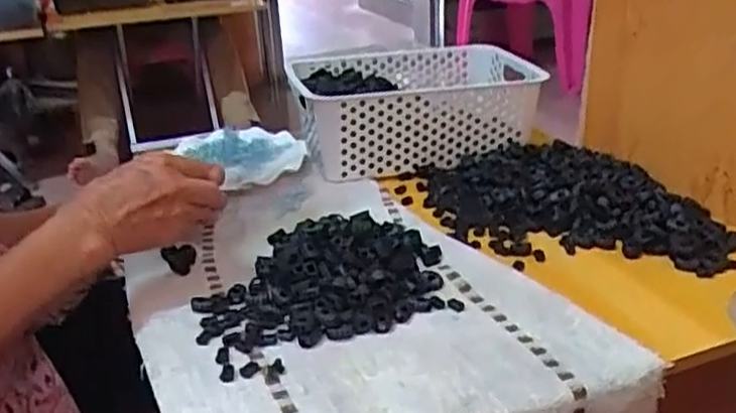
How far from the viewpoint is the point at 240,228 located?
2.559ft

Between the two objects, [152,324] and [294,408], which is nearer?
[294,408]

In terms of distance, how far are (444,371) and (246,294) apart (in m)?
0.195

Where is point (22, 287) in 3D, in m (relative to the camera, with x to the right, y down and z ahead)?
(-0.284, 0.067, 0.599)

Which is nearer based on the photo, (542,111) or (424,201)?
(424,201)

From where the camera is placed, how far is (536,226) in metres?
0.754

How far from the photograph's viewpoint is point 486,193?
80.9 cm

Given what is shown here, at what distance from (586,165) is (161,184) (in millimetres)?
461

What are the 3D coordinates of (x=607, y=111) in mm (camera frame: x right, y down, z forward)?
(285, -113, 866)

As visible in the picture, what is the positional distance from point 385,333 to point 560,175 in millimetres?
306

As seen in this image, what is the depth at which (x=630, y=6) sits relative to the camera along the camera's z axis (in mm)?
801

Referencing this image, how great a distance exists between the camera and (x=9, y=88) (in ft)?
7.212

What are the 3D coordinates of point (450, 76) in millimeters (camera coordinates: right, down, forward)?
(123, -195, 1088)

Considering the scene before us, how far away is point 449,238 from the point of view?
2.382ft

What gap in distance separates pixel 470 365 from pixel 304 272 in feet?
0.547

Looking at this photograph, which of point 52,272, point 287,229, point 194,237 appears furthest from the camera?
point 287,229

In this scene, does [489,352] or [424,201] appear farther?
[424,201]

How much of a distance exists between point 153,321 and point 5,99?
1827mm

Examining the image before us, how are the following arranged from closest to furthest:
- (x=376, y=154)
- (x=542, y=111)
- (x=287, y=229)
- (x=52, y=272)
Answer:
(x=52, y=272) → (x=287, y=229) → (x=376, y=154) → (x=542, y=111)

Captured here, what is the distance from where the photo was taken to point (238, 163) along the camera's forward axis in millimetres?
914

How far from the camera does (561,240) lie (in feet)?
2.392

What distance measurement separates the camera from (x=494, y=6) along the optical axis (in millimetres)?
2397

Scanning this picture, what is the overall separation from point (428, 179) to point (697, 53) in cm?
33.2
